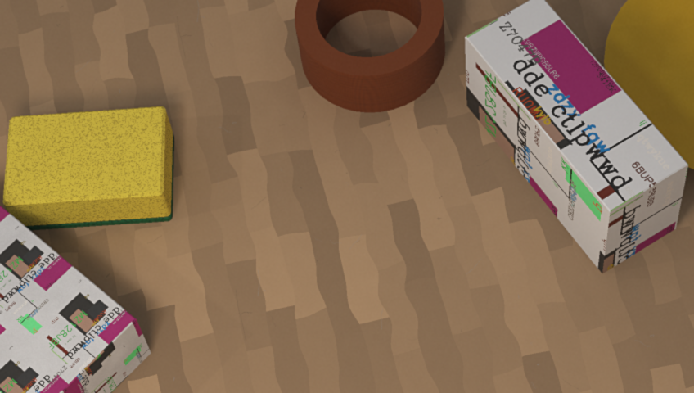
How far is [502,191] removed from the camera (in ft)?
3.835

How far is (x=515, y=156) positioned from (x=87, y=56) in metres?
0.333

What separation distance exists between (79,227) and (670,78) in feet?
1.426

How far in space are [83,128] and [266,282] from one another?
0.170 meters

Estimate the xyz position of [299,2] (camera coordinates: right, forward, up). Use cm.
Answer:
(-3.4, 120.4, 14.0)

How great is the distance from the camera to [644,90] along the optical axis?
3.902 feet

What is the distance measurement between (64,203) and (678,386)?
0.432 meters

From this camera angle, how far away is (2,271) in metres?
1.106

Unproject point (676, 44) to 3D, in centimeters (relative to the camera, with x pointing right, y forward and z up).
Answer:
(23.9, 121.4, 11.0)

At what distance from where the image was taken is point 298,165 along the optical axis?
1.192 meters

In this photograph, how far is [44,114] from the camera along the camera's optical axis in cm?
123.1

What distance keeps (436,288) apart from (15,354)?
0.283 meters

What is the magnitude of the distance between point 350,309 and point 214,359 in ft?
0.319

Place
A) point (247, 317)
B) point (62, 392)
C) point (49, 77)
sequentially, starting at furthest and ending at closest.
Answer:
point (49, 77) > point (247, 317) > point (62, 392)

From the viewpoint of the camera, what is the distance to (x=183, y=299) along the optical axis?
1147 mm

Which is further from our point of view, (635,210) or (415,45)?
(415,45)

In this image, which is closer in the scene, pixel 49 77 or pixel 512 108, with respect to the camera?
pixel 512 108

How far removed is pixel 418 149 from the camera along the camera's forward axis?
46.90 inches

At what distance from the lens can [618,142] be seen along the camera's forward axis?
108.0 centimetres

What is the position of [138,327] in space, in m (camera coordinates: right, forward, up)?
(-0.136, 1.090, -0.085)

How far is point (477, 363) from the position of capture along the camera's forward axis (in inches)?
43.55

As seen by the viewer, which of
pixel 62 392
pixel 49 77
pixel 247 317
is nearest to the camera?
pixel 62 392

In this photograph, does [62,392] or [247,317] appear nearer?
[62,392]
